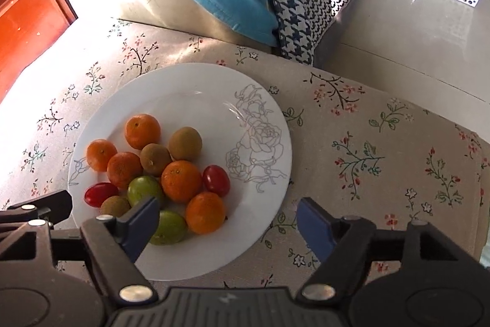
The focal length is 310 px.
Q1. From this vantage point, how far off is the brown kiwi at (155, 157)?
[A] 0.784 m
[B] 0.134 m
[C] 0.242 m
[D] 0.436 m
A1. [C] 0.242 m

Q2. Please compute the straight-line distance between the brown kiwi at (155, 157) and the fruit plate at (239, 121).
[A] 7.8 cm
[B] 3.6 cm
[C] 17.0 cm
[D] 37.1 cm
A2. [A] 7.8 cm

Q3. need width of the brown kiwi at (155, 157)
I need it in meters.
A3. 0.024 m

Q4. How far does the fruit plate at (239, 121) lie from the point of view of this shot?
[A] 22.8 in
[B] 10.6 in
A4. [B] 10.6 in

